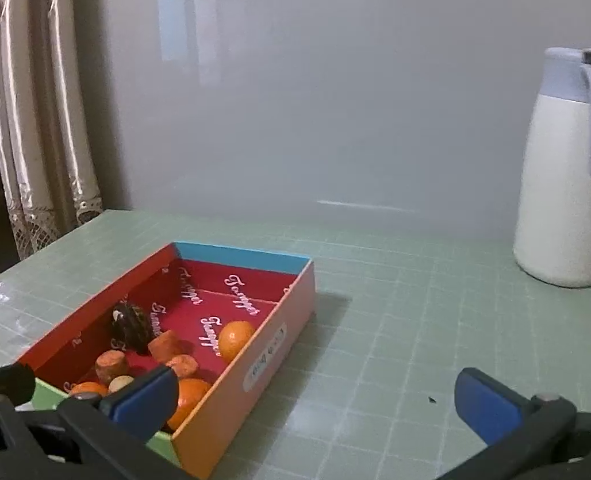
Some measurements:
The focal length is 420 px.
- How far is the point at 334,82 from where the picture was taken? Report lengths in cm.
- 57.0 cm or so.
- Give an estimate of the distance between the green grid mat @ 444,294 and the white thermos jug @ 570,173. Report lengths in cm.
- I get 18.7 cm.
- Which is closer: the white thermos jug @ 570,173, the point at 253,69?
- The white thermos jug @ 570,173 is closer.
